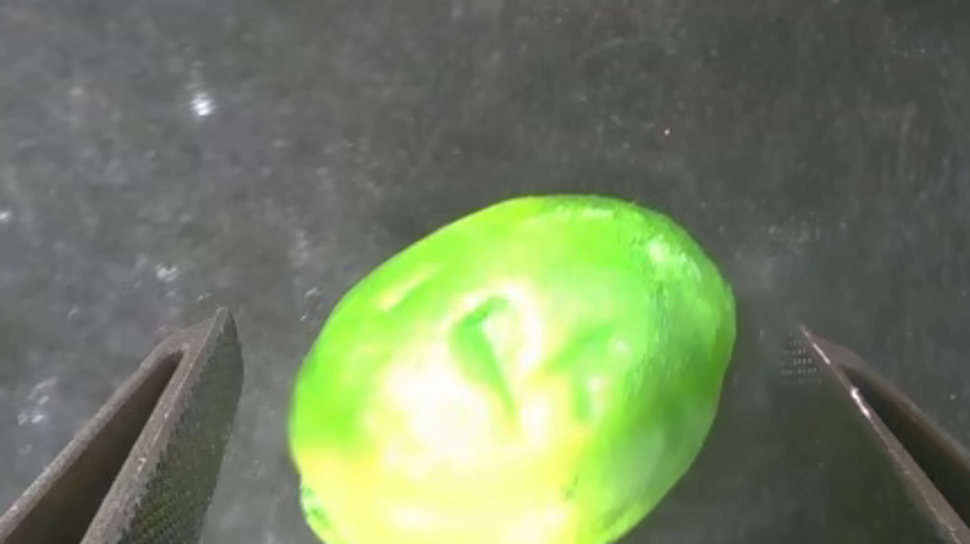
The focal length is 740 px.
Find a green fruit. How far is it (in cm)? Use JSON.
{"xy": [504, 405], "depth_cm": 10.8}
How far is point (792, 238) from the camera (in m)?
0.155
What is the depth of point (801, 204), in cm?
15.3
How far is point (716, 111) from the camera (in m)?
0.149
